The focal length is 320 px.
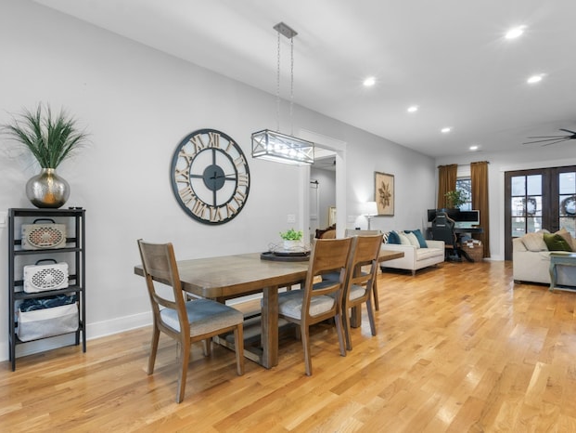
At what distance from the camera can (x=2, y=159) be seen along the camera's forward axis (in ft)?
7.63

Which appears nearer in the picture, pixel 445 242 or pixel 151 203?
pixel 151 203

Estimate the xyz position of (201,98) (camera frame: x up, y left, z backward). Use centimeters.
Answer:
(129, 94, -350)

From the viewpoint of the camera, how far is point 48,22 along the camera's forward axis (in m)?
2.53

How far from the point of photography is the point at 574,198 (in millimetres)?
6874

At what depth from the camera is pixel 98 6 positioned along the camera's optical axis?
2532 millimetres

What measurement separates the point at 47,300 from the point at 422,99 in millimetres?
4780

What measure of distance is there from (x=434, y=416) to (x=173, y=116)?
322cm

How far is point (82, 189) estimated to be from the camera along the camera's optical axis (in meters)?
2.67

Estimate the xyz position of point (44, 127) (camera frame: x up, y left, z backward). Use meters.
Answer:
(0.69, 1.91, -2.50)

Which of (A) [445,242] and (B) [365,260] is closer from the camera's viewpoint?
(B) [365,260]

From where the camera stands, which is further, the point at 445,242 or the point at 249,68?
the point at 445,242

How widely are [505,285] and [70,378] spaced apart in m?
5.46

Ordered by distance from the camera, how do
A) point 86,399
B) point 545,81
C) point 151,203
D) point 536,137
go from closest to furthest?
point 86,399 → point 151,203 → point 545,81 → point 536,137

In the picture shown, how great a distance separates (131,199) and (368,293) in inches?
89.8

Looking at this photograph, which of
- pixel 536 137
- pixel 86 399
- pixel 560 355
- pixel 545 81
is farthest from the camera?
pixel 536 137

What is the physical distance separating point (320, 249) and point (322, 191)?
7295 mm

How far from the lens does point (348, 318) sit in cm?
257

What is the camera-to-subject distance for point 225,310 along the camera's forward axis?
2.05 metres

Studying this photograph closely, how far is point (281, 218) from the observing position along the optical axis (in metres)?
4.36

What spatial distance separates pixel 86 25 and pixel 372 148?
16.2 feet

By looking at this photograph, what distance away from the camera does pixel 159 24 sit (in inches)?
108

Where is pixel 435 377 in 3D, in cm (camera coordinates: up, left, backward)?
(-103, -95, -206)
